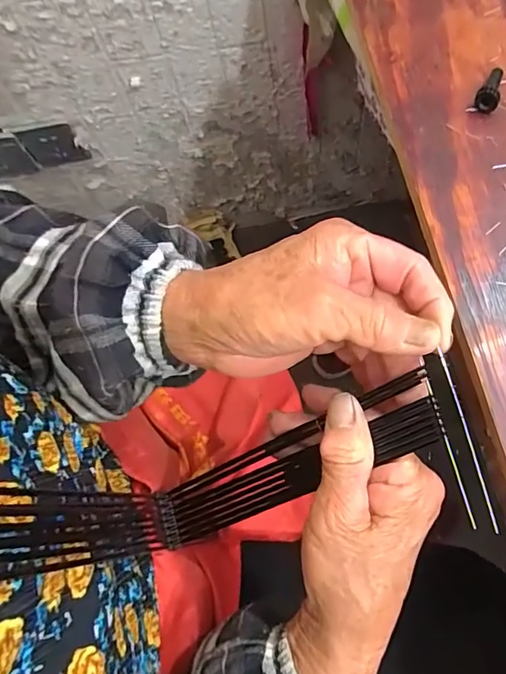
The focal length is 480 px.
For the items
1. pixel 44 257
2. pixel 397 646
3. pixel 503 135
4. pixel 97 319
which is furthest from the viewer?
pixel 397 646

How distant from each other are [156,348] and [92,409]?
0.181 feet

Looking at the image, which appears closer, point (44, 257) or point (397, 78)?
point (44, 257)

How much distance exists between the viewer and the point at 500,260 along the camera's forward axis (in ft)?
1.020

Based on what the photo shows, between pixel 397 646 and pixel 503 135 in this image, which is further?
pixel 397 646

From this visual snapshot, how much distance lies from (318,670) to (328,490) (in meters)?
0.085

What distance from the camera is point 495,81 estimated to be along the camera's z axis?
0.347 meters

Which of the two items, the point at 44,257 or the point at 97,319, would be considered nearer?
the point at 97,319

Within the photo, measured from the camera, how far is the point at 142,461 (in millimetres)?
358

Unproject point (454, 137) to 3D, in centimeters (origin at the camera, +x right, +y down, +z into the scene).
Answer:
(15.6, -15.1, 34.4)

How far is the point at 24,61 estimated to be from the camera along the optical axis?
0.769 m

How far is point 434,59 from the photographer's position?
37.3 centimetres

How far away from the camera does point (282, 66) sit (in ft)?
2.642

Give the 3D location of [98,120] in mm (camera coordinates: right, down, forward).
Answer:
(-242, -363, 876)

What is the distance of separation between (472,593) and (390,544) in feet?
1.152

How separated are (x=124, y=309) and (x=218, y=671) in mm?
186

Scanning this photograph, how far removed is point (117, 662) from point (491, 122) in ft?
1.357

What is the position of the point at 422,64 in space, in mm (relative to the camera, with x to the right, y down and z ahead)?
(141, -222, 374)

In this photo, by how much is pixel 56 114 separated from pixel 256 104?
323 mm

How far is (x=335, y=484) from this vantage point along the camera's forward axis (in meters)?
0.222

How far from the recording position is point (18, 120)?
33.87 inches

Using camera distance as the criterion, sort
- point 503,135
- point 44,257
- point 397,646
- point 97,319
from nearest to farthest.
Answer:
point 97,319
point 44,257
point 503,135
point 397,646

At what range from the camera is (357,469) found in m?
0.225
